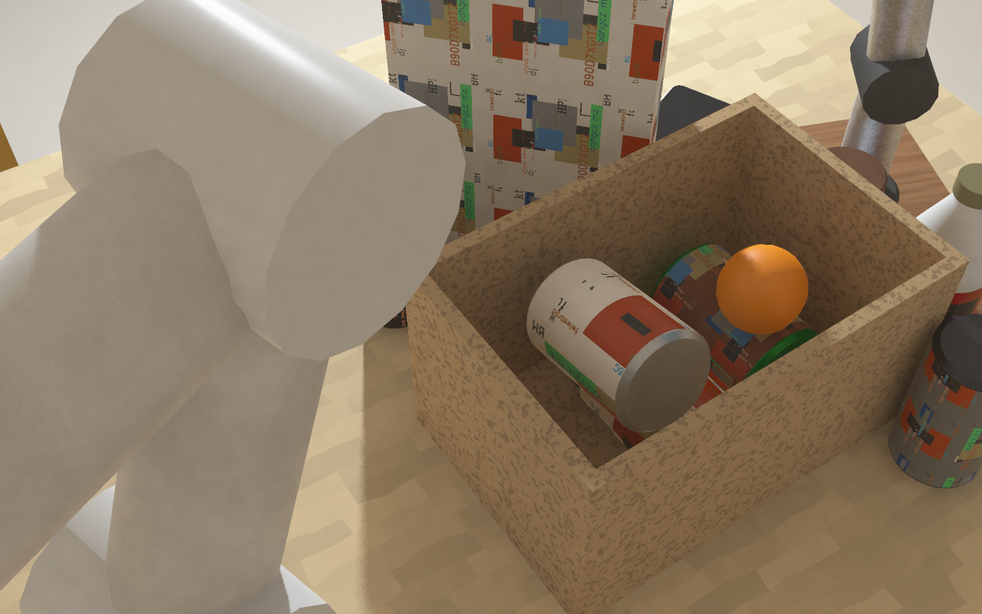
Determine whether point (32, 408) is positioned farther from the camera than the can located at (944, 409). Yes or no? -> No.
Estimate the camera's range to point (749, 47). Report lengths in millimetres. A rough figure will do. -> About 1151mm.
How far from the camera would you say point (100, 499) is in millimetres? A rough figure will do. -> About 548mm.
What's the depth of point (713, 156) in this frame in millimetres? A rough figure will do. -> About 847mm.
